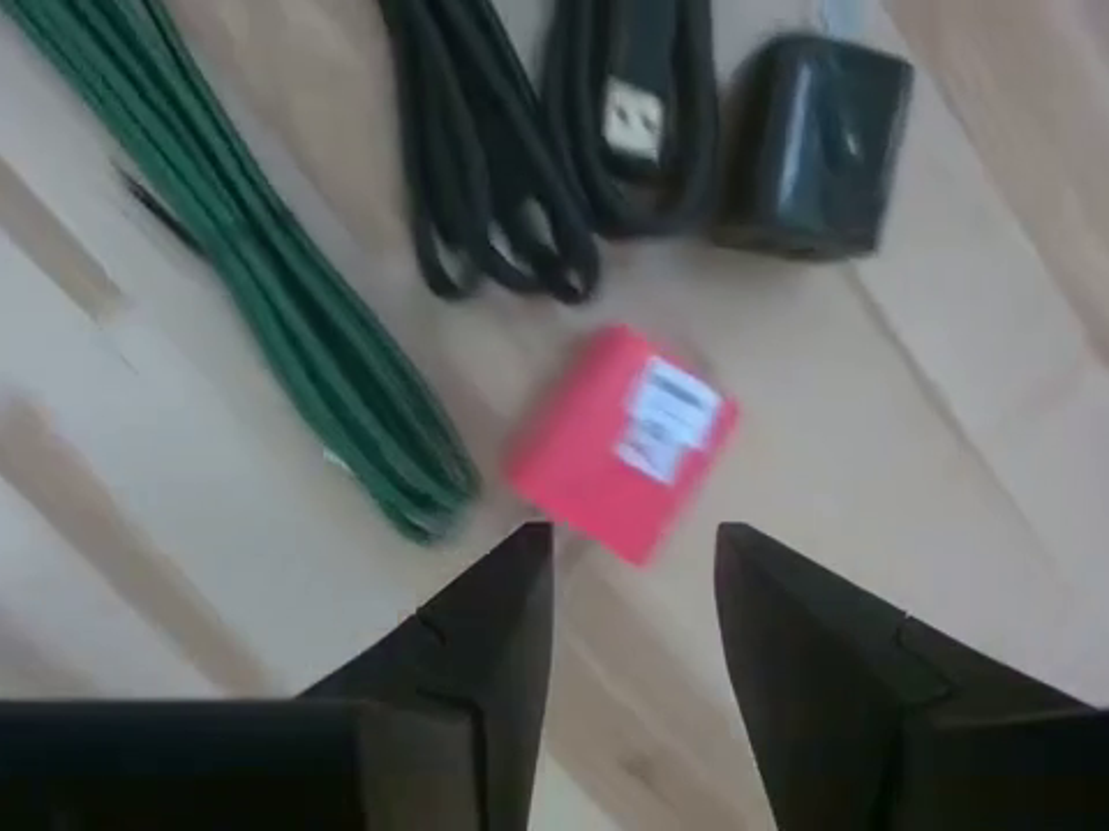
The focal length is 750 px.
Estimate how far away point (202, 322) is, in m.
0.158
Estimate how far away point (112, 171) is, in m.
0.152
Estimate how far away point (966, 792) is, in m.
0.051
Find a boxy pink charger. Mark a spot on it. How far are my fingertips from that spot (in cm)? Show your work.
Where the fingertips would meet: pixel (642, 547), depth ≈ 10.9 cm
Boxy pink charger: pixel (622, 439), depth ≈ 14.1 cm
Forward = object depth - fingertip depth = 14.1 - 10.9 = 3.2 cm
Right of the fingertips ≈ -0.1 cm
Down from the fingertips ≈ -1.5 cm
Straight-line distance = √(forward² + right² + down²) = √(3.2² + (-0.1)² + (-1.5)²) = 3.5 cm
